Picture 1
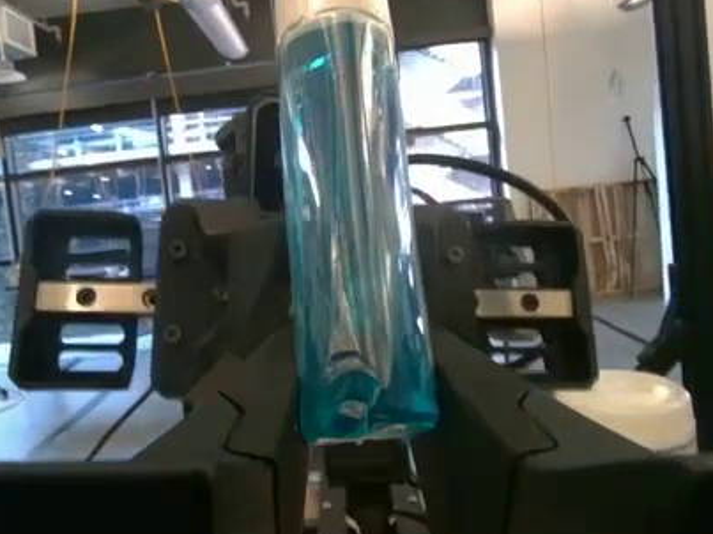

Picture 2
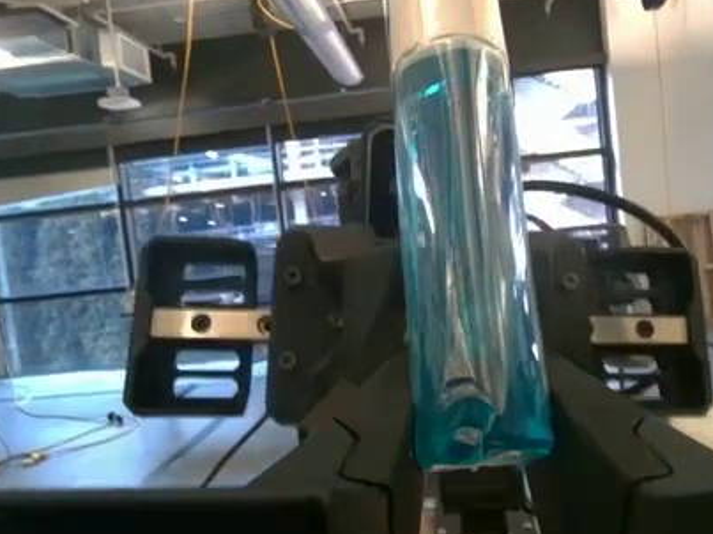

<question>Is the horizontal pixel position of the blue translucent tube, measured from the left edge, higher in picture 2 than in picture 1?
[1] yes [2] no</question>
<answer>1</answer>
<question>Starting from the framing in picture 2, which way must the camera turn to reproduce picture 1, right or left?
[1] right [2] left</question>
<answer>1</answer>
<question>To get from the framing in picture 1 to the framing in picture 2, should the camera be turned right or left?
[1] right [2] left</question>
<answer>2</answer>
